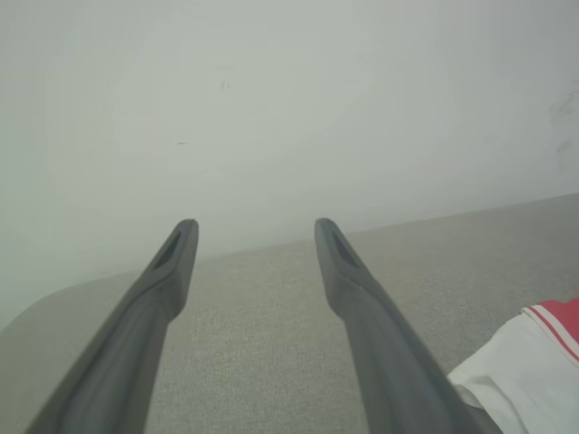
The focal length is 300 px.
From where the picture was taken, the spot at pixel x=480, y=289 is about 0.33m away.
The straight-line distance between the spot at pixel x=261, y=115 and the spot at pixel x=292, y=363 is 0.44m.
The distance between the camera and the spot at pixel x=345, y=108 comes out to 0.58m.
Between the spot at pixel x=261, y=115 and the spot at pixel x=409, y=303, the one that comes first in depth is the spot at pixel x=409, y=303.
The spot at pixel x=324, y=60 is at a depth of 0.54m.
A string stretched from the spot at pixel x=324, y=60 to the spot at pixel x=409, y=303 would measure 0.45m.
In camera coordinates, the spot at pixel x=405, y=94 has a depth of 0.59m.
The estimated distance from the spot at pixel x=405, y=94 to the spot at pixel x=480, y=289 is 0.42m.
